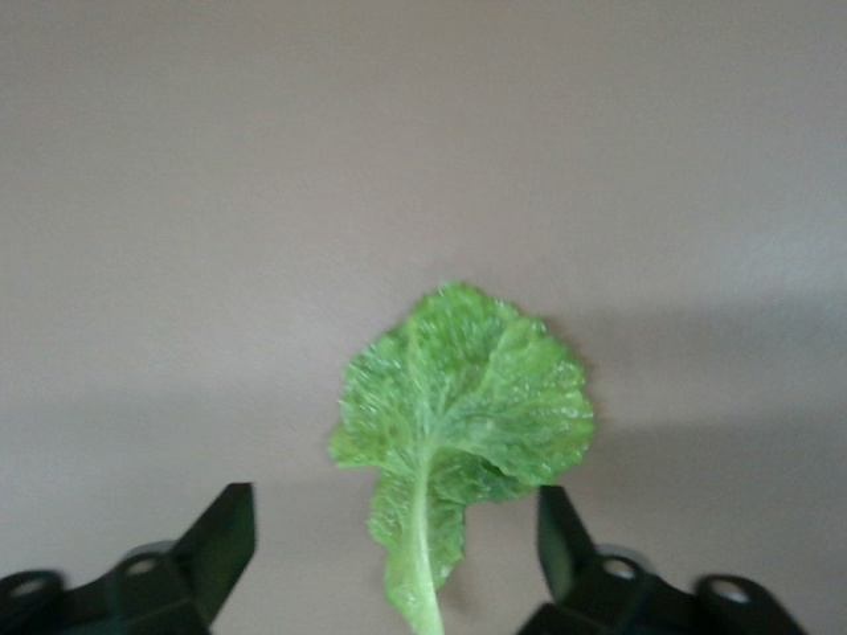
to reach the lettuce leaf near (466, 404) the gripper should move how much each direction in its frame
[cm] 2.9 centimeters to the right / 1.6 centimeters up / 8.6 centimeters forward
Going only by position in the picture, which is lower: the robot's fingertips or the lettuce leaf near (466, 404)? the robot's fingertips
